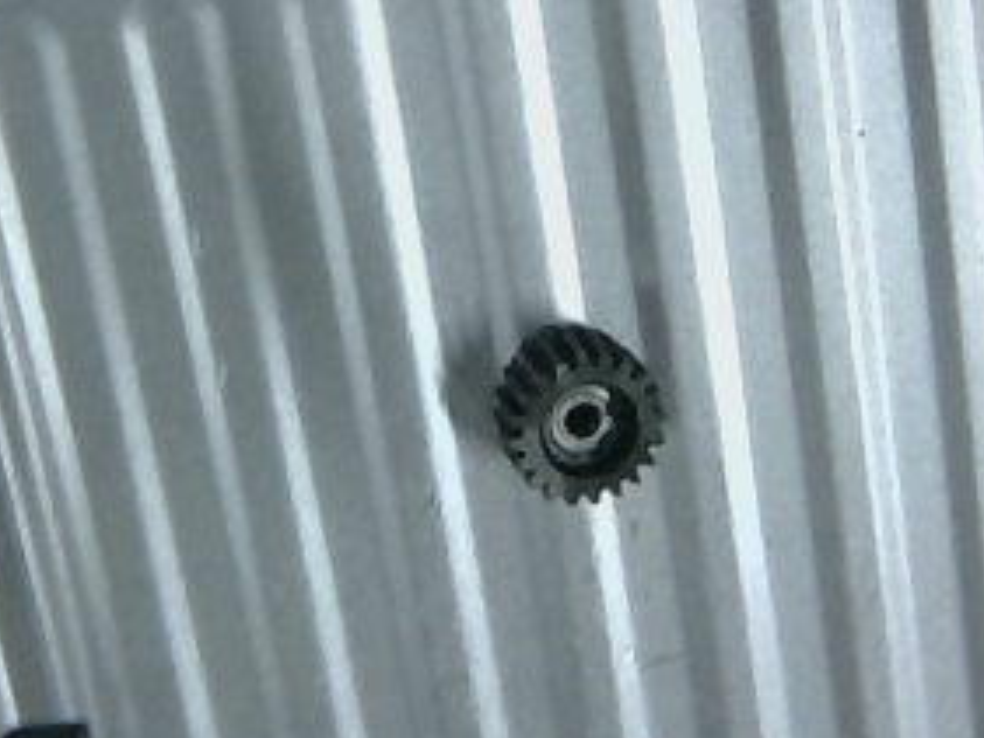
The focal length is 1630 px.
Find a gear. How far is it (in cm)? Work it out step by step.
Pixel: (579, 400)
Endpoints: (516, 353), (635, 471)
Size in pixels = √((635 - 516)² + (471 - 353)²) = 168 px
Physical size ≈ 2.2 cm
Depth = focal length × physical size / size in pixels = 1630 × 2.2 / 168 = 21.3 cm
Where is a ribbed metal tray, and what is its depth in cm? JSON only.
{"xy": [852, 26], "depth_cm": 21.8}
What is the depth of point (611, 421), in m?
0.218
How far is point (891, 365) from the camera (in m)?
0.229
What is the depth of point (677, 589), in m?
0.232
